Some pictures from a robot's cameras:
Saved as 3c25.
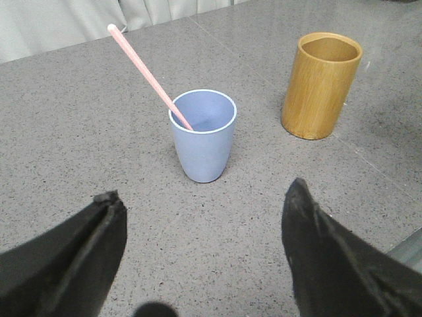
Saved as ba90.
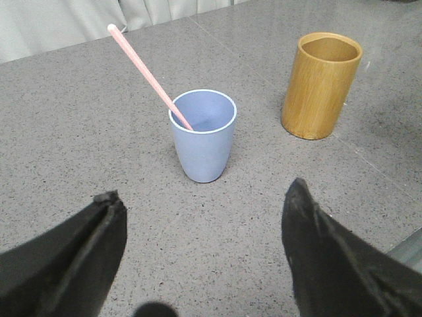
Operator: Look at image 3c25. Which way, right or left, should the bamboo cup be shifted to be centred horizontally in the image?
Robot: left
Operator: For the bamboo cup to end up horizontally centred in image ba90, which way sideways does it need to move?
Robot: left
